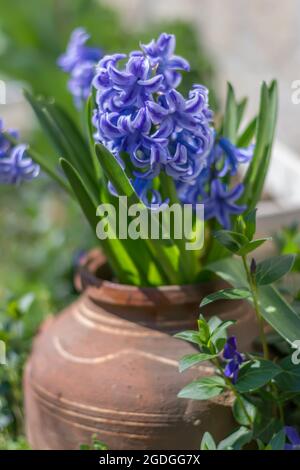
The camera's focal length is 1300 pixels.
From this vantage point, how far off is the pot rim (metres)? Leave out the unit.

1.25

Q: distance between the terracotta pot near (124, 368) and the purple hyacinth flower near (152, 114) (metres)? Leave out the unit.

0.26

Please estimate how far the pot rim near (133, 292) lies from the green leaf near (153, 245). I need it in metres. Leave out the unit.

0.06

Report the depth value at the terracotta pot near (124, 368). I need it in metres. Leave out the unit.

1.23

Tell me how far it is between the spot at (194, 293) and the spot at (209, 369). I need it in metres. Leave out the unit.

0.08

